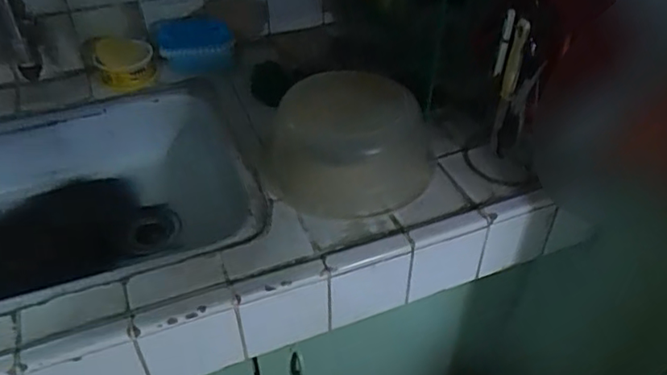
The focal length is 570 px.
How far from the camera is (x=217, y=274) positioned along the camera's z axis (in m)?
0.663

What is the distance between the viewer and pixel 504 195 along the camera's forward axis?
0.756 m

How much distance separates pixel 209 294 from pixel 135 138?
1.449ft

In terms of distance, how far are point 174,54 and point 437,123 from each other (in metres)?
0.488

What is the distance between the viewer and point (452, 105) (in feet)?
2.769

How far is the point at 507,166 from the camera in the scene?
79.5cm

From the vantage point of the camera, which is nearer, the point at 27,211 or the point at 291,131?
the point at 291,131

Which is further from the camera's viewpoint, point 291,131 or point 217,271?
point 291,131

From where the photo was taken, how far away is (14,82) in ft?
3.400

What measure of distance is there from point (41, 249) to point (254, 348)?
1.519 ft

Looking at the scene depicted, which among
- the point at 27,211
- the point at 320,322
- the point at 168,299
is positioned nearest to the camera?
the point at 168,299

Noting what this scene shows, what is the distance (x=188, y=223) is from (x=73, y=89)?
0.371 metres

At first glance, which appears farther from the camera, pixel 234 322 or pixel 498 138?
pixel 498 138

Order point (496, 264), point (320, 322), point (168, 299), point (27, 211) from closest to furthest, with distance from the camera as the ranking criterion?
point (168, 299) < point (320, 322) < point (496, 264) < point (27, 211)

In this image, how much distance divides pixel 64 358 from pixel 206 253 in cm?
18.9

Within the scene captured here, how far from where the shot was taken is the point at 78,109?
966mm

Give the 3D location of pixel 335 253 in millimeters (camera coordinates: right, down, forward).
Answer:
(2, 81, 687)

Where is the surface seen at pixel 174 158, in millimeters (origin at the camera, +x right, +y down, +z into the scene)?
(-270, -50, 962)

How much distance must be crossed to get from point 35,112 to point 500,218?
2.610 ft

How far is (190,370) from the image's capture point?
0.672 metres

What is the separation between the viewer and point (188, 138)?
94.9cm

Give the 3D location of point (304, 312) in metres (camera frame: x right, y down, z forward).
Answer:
(-0.035, 0.151, 0.685)

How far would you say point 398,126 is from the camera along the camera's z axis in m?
0.726
